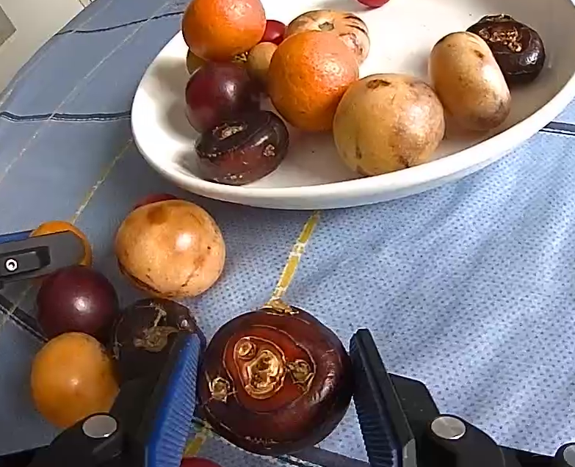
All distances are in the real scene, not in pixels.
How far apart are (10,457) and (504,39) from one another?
23.6cm

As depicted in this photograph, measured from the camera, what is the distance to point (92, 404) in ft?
0.49

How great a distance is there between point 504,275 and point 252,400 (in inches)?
3.96

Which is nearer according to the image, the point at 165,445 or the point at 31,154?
the point at 165,445

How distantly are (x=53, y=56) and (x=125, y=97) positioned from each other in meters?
0.25

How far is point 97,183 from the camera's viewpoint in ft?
0.90

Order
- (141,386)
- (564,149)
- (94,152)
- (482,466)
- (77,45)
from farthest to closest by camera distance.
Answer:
(77,45)
(94,152)
(564,149)
(141,386)
(482,466)

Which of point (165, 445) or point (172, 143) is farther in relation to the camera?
point (172, 143)

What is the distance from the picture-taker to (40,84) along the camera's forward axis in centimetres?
45.2

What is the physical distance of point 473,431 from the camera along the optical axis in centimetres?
7.3

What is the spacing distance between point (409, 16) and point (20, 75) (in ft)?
1.63

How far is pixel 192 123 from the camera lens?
0.23 metres

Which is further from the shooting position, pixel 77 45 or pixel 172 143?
pixel 77 45

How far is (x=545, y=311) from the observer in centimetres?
13.7

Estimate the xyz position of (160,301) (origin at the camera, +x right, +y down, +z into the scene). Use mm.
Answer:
(-49, 26, 169)

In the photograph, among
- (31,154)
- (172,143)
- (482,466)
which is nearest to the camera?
(482,466)

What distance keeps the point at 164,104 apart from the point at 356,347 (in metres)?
0.20

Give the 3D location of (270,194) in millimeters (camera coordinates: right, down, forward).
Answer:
(-6, -14, 158)

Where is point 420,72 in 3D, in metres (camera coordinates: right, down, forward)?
(0.072, -0.087, 0.228)

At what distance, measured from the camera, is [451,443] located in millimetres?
70

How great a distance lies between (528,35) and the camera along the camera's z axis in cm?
18.0

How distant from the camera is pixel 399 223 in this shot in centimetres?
18.0

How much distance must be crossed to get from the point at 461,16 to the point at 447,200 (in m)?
0.15
